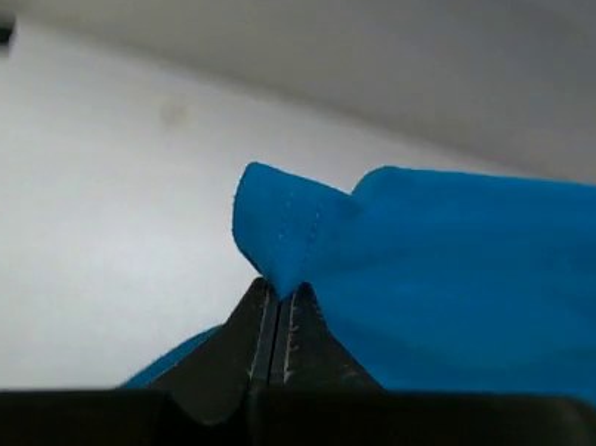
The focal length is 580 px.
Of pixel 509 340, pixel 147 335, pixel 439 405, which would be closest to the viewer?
pixel 439 405

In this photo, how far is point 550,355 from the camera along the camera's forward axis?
189 mm

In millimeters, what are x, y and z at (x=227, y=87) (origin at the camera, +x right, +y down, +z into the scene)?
(-68, -130, 561)

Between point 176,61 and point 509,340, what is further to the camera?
point 176,61

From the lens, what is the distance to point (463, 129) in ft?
2.07

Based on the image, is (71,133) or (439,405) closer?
(439,405)

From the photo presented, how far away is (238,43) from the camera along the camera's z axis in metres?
0.55

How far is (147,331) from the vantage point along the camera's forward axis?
18.52 inches

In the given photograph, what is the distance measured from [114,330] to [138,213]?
0.10 m

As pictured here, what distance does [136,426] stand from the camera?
1.44 inches

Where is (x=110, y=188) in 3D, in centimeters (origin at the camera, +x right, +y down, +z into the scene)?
(-16.0, -3.0, 49.6)

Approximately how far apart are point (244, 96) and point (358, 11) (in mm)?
138

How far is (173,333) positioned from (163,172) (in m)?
0.14

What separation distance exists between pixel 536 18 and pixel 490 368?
0.38 m

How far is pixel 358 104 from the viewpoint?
1.986 feet

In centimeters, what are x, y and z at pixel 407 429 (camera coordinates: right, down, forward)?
(0.6, 1.2, 3.3)

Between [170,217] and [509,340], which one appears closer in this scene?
[509,340]

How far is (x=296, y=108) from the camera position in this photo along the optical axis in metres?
0.58

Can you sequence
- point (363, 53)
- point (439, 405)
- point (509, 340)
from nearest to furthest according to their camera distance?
1. point (439, 405)
2. point (509, 340)
3. point (363, 53)

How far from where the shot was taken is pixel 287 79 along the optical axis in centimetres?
57.7

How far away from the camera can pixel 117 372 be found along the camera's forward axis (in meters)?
0.45

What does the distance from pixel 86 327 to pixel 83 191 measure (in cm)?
11.4

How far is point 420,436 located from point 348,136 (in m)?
0.57
